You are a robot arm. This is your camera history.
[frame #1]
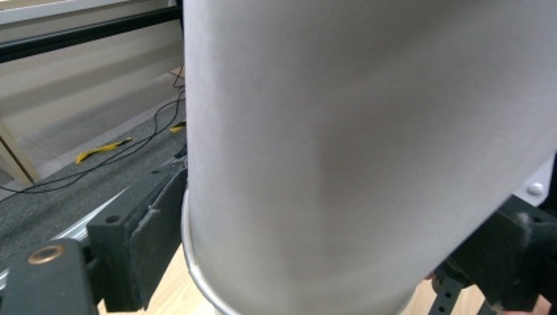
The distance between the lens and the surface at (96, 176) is one hundred thirty-six centimetres.
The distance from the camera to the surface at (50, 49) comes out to seventy-nine centimetres.
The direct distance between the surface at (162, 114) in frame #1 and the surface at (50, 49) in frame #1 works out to one hundred one centimetres.
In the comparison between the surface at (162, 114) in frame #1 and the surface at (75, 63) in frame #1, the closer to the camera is the surface at (75, 63) in frame #1.
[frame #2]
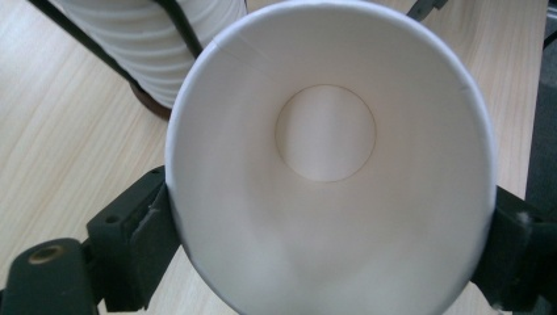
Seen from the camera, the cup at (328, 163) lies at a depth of thirteen centimetres.
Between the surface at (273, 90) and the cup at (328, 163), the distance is five centimetres.
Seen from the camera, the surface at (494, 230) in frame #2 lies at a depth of seven centimetres.
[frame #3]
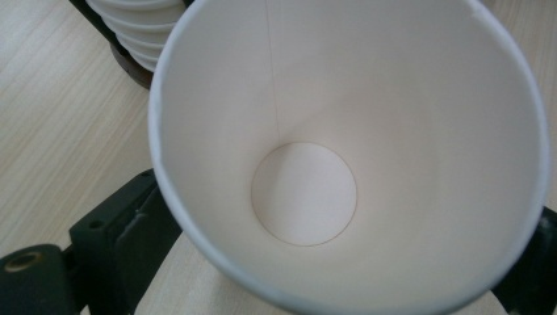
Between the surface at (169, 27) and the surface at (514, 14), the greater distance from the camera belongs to the surface at (514, 14).
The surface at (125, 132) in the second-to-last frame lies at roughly twenty-two centimetres from the camera.
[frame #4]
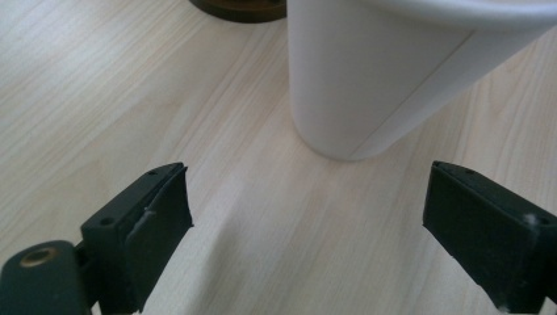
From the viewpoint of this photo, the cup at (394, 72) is eight centimetres away.
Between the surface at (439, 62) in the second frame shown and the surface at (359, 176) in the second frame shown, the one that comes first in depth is the surface at (439, 62) in the second frame shown.
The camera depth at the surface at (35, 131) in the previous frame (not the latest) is eighteen centimetres.
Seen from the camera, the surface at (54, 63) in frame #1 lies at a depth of one hundred seventeen centimetres.
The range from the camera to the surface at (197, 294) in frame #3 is fifteen centimetres.
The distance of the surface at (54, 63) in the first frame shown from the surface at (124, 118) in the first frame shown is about fifty-six centimetres.
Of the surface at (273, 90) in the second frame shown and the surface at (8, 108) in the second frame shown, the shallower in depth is the surface at (273, 90) in the second frame shown.
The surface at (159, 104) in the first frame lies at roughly one hundred eighty-six centimetres from the camera.
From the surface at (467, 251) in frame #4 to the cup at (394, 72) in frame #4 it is five centimetres.
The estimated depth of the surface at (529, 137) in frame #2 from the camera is twenty-one centimetres.
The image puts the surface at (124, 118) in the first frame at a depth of one hundred seventy-one centimetres.
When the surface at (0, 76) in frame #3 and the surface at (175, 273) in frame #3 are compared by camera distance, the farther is the surface at (0, 76) in frame #3.
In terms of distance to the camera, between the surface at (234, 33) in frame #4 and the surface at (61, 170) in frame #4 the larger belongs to the surface at (234, 33) in frame #4.
